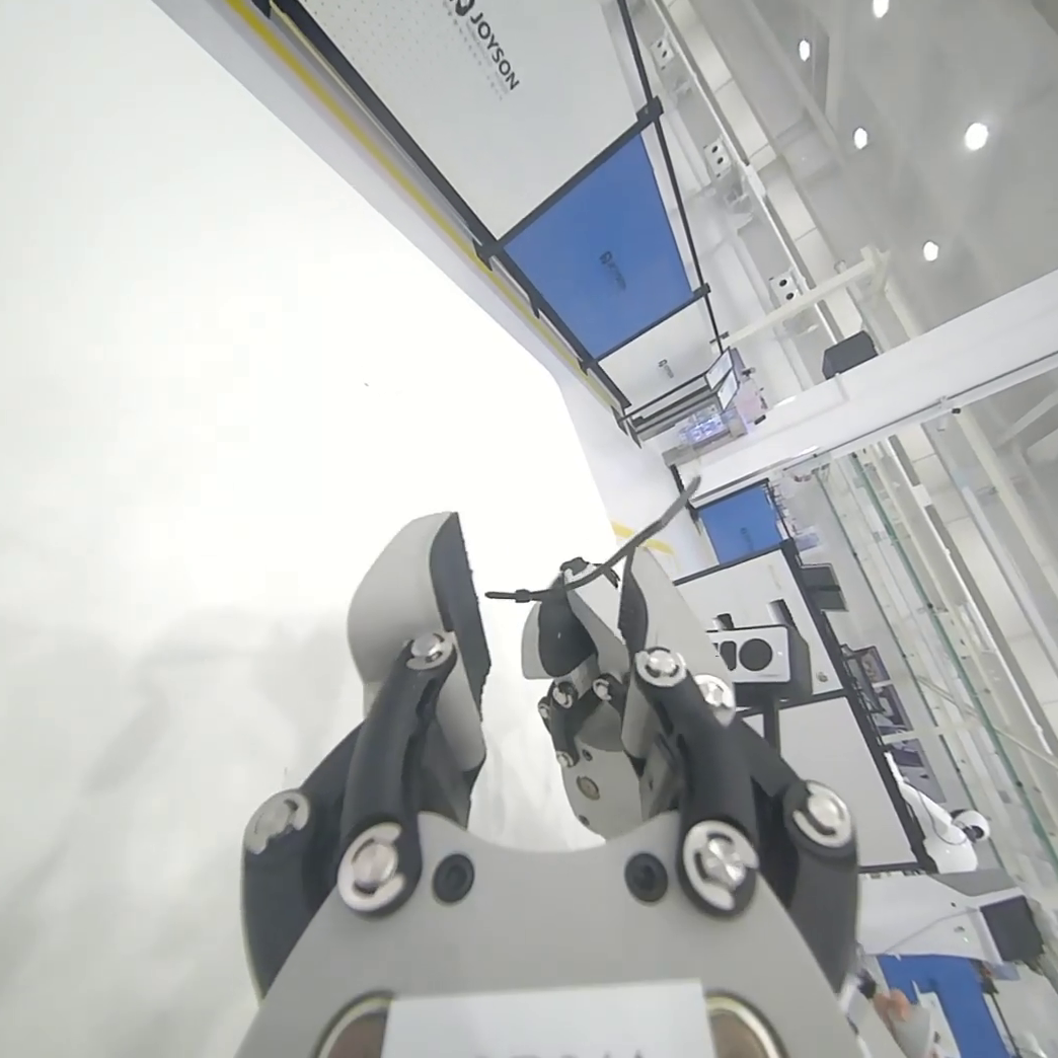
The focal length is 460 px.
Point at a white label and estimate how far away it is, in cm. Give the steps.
Pixel: (631, 1018)
Edge pixels: (388, 1019), (706, 1019)
Size in pixels = 706 - 388 = 318 px
Real size ≈ 3.3 cm
Depth = focal length · real size / size in pixels = 460 · 3.3 / 318 = 4.8 cm
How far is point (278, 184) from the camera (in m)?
0.30
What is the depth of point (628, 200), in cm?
229.2
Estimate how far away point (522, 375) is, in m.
0.58
